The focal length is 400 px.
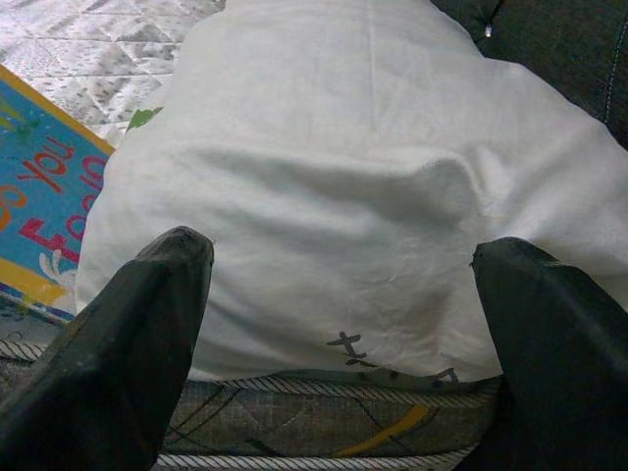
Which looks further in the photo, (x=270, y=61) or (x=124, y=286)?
(x=270, y=61)

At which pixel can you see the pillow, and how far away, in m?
(333, 207), 0.185 m

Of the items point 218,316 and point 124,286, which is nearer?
point 124,286

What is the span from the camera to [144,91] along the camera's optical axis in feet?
1.639

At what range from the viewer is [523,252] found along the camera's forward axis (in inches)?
3.39

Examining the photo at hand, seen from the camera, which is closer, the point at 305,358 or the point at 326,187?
the point at 326,187

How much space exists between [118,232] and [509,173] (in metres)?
0.201

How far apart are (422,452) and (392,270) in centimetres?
19.6

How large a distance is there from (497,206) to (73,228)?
0.264m

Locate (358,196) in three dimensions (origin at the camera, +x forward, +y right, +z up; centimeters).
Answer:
(18.1, 1.9, 1.6)

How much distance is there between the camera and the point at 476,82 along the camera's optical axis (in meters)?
0.241

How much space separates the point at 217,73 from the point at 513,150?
198 mm

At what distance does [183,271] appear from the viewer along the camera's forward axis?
79mm

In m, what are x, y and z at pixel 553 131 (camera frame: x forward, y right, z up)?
(0.200, 0.119, 0.050)

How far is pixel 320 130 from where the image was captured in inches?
7.98

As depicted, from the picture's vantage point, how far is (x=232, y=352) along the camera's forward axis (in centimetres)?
22.4

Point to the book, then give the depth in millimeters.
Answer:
(44, 212), 262 millimeters

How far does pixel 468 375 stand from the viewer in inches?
8.25

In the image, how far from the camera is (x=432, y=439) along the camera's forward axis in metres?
0.295
